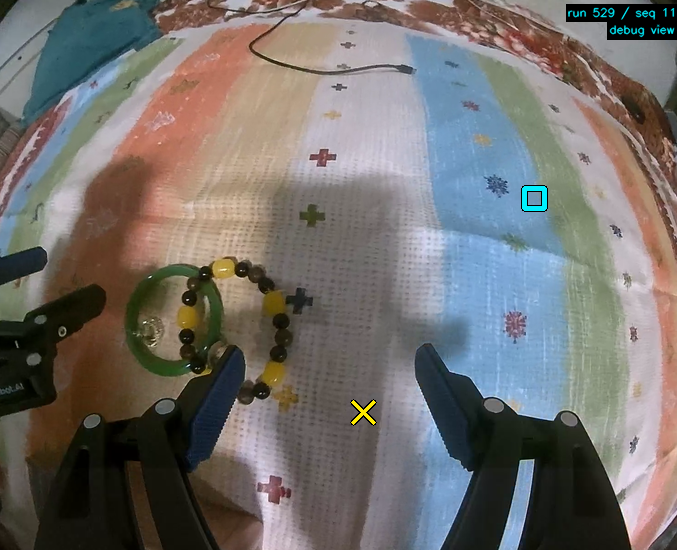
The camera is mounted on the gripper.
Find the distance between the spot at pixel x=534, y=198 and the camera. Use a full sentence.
Along the camera's viewing axis, the spot at pixel x=534, y=198 is 19.8cm out.
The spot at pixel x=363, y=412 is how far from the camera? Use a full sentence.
The distance from the camera to the spot at pixel x=363, y=412 comes out to 14.1cm.
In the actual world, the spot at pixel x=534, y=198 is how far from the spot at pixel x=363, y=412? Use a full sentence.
As the crow flies, the spot at pixel x=534, y=198 to the spot at pixel x=363, y=412 is 22.2cm.
